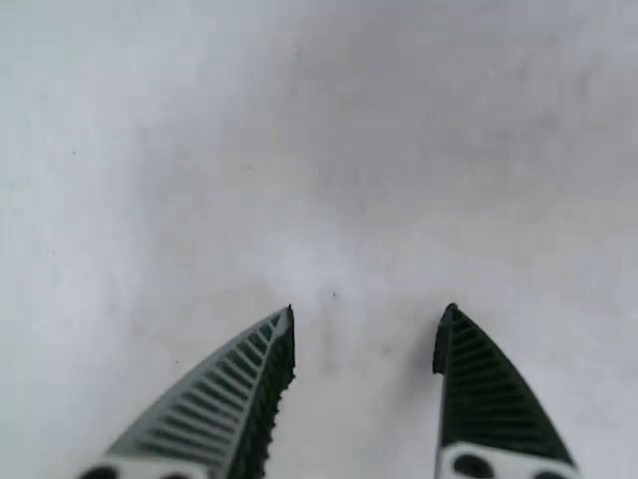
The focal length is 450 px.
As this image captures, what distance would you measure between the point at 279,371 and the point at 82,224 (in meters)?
0.110

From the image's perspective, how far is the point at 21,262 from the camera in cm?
18.3

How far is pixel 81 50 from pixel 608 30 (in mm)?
187

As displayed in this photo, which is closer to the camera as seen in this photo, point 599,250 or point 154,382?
point 599,250

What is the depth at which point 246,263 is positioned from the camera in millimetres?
150

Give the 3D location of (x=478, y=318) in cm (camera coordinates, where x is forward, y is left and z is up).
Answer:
(12.5, -4.4, -2.2)

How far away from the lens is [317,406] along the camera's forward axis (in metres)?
0.137

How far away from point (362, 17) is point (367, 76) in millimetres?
20

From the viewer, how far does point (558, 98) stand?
12.3 cm

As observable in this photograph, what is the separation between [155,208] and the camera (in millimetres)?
165

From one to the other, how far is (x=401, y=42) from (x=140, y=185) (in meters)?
0.104

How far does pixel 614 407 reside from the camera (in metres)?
0.112

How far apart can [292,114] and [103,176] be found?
80 mm

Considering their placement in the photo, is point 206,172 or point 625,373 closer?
point 625,373

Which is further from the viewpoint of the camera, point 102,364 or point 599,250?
point 102,364

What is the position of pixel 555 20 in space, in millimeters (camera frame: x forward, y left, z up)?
(125, -66, 60)

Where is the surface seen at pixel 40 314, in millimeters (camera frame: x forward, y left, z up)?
(178, 109, -30)

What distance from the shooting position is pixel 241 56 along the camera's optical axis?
0.158 m

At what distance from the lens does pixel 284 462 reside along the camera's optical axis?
139 mm

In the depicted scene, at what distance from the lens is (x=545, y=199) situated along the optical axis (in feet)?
0.399

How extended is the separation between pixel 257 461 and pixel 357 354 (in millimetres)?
54
